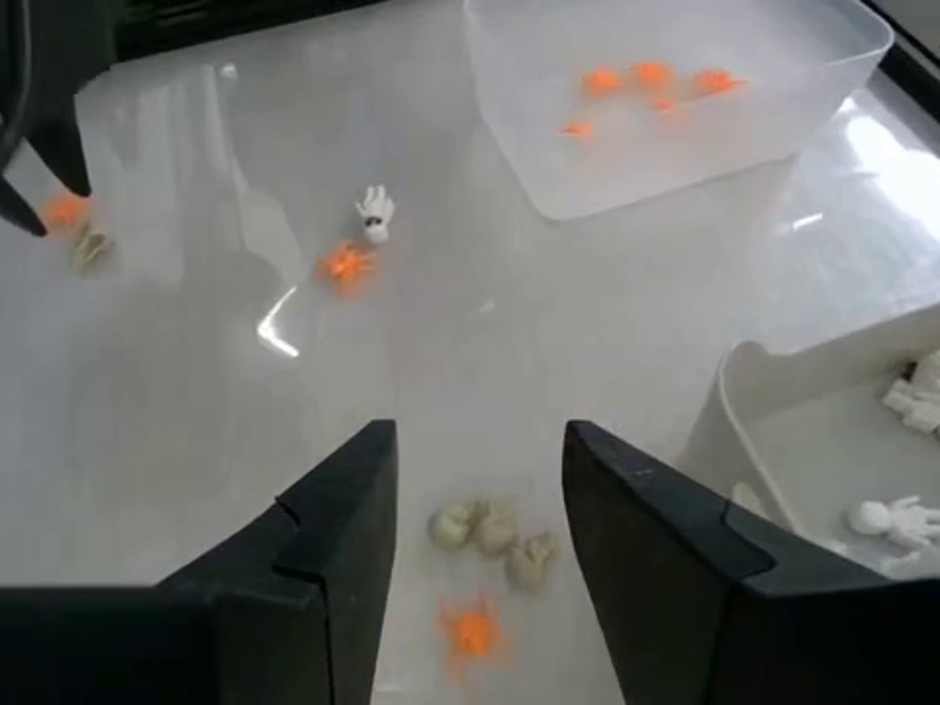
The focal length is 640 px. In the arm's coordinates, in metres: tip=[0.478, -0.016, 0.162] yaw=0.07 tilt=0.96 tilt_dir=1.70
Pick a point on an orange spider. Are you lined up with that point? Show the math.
Orange spider: at (470, 625)
Where the gripper would land, going straight down: (501, 630)
Gap right in the image ≈ -0.011 m
Gap up in the image ≈ 0.001 m
Image right, in the arm's axes = (cos(yaw), sin(yaw)) = (cos(0.07), sin(0.07)) = (0.998, 0.070)
Image up, in the arm's axes = (-sin(yaw), cos(yaw)) = (-0.070, 0.998)
Move = gap right × image right + gap up × image up = -0.011 × (0.998, 0.070) + 0.001 × (-0.070, 0.998) = (-0.011, 0.000) m
Target = tip + move = (0.478, -0.016) + (-0.011, 0.000) = (0.467, -0.016) m
Distance to move = √((-0.011)² + 0.000²) = 0.011 m
Lined up (within 0.02 m)? 0.011 < 0.02, so yes
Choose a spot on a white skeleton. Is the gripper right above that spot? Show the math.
White skeleton: at (375, 212)
Where the gripper would land, going straight down: (501, 630)
Gap right in the image ≈ -0.055 m
Gap up in the image ≈ 0.200 m
Image right, in the arm's axes = (cos(yaw), sin(yaw)) = (cos(0.07), sin(0.07)) = (0.998, 0.070)
Image up, in the arm's axes = (-sin(yaw), cos(yaw)) = (-0.070, 0.998)
Move = gap right × image right + gap up × image up = -0.055 × (0.998, 0.070) + 0.200 × (-0.070, 0.998) = (-0.069, 0.196) m
Target = tip + move = (0.478, -0.016) + (-0.069, 0.196) = (0.409, 0.180) m
Distance to move = √((-0.069)² + 0.196²) = 0.208 m
Lined up (within 0.02 m)? 0.208 ≥ 0.02, so no
